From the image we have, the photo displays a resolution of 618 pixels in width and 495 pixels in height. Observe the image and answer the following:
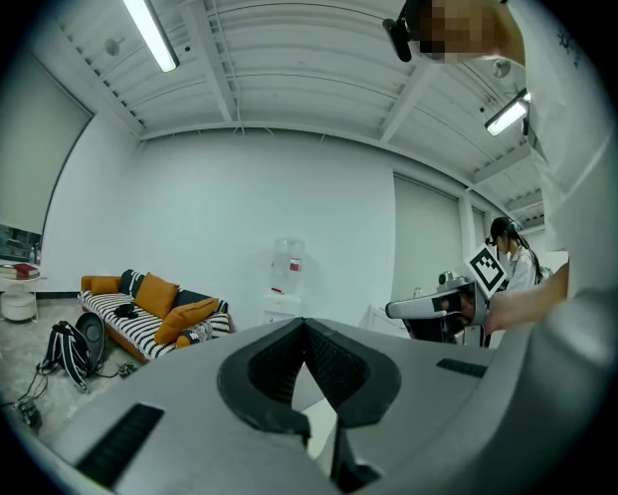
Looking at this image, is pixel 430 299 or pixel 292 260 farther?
pixel 292 260

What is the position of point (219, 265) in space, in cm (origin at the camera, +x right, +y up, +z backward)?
(-92.5, -18.6, -140.1)

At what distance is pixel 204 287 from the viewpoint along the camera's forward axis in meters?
1.353

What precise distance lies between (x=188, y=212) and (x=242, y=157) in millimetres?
929

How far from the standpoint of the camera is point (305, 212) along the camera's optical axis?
5.058 ft

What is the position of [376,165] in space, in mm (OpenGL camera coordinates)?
(884, 1060, -1721)

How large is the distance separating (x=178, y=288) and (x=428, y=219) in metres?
3.147

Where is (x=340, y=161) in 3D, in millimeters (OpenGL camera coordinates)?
(394, 1048, -1671)

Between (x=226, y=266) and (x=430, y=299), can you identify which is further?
(x=226, y=266)

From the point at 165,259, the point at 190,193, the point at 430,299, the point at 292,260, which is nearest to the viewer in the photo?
the point at 430,299

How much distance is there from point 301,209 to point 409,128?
1760 mm

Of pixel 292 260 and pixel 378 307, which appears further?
pixel 378 307

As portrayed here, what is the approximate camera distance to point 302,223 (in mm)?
1522

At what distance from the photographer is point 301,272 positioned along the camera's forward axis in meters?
1.239

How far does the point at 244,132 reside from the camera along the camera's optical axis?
5.337ft

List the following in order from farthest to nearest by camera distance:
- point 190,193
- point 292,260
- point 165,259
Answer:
point 190,193 → point 165,259 → point 292,260

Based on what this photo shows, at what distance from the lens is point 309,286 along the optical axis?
1.436 m

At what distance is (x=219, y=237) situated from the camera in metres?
1.441

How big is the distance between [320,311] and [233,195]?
1.551m

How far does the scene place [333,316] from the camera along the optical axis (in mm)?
1410

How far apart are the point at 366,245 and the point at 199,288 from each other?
1847mm

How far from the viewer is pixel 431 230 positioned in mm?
1730

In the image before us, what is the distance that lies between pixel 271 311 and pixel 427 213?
2.269 meters
